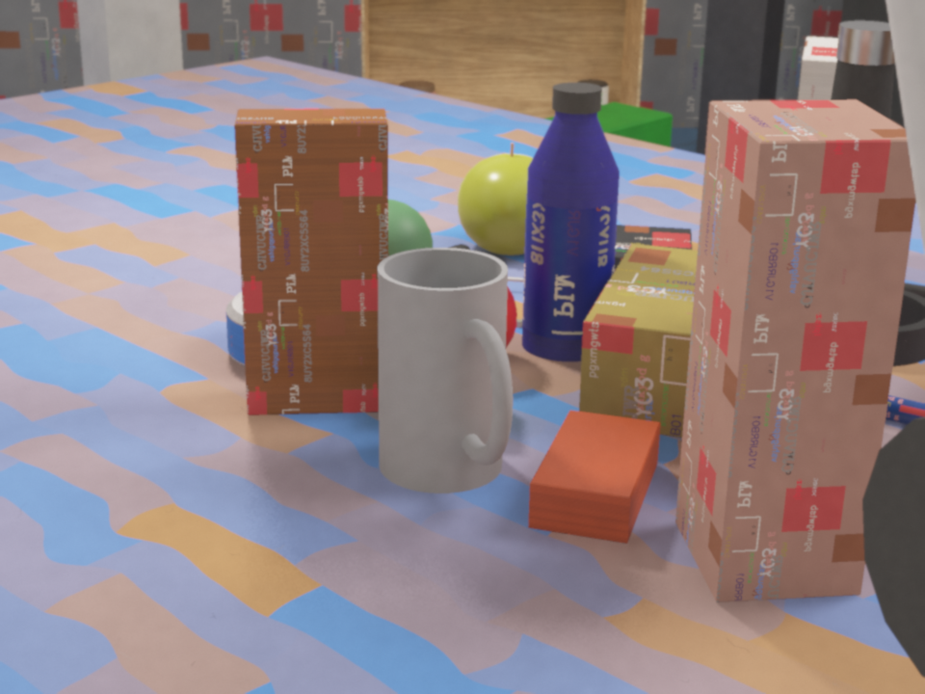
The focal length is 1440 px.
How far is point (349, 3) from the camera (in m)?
4.275
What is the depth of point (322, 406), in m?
0.832
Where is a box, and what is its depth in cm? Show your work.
Location: (311, 256)
Opposite edges: (311, 109), (313, 413)
Size in pixels = sqrt((313 - 311)**2 + (413 - 109)**2) = 304 px
Physical size ~ 17.4 cm
Depth = focal length * physical size / size in pixels = 1440 * 17.4 / 304 = 82.4 cm
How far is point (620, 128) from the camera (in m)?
2.237
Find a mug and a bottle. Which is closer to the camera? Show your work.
Mug: pixel (442, 369), depth ~ 72.0 cm
Bottle: pixel (568, 225), depth ~ 87.8 cm
Compare the depths: 72.0 < 87.8
Closer: mug
